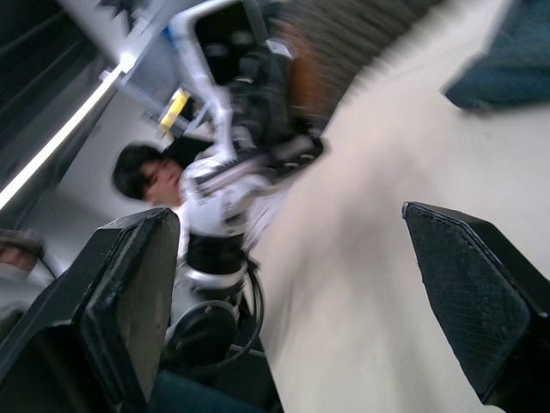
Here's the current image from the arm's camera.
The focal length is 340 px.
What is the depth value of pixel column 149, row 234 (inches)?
2.9 inches.
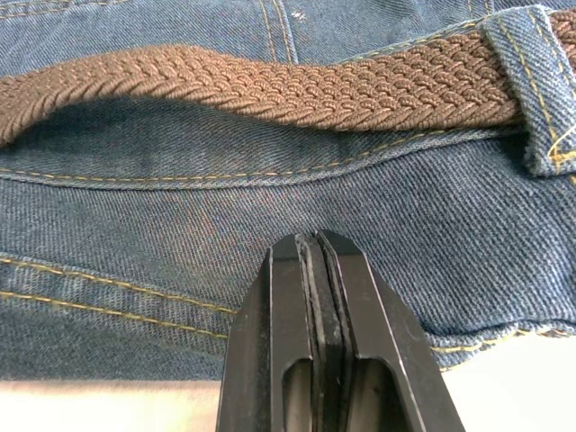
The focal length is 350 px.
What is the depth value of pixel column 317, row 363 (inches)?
2.4 inches.
